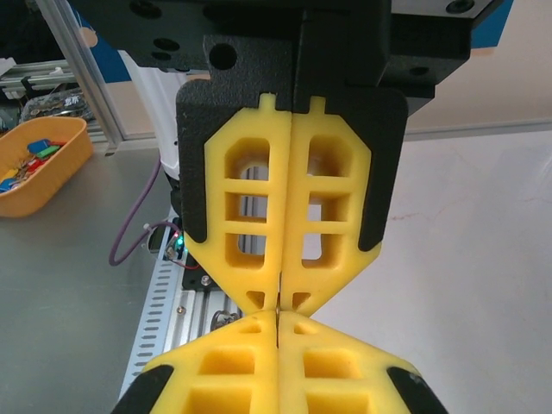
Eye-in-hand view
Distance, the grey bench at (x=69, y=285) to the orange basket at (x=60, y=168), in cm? 25.5 cm
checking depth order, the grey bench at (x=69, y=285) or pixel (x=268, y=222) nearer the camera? Pixel (x=268, y=222)
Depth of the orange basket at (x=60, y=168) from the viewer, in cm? 63.1 cm
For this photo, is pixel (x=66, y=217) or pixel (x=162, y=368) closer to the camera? Pixel (x=162, y=368)
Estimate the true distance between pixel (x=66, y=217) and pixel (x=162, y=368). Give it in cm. 63.0 cm
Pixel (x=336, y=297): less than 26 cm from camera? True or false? False
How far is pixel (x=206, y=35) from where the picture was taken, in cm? 7.4 cm
